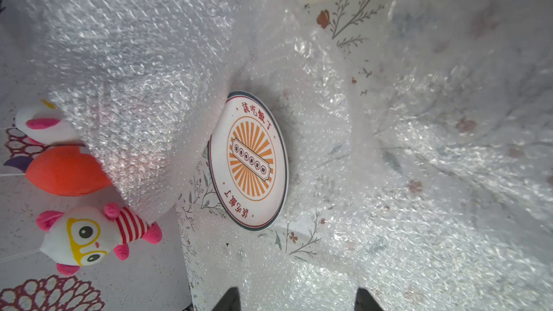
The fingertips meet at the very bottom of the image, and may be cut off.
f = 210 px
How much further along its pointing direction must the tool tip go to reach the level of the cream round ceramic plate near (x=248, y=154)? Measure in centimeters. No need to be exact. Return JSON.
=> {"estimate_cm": 23}
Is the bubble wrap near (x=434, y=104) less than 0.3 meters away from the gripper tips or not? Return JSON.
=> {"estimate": true}
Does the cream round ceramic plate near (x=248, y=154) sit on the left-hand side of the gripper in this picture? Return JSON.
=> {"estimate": true}
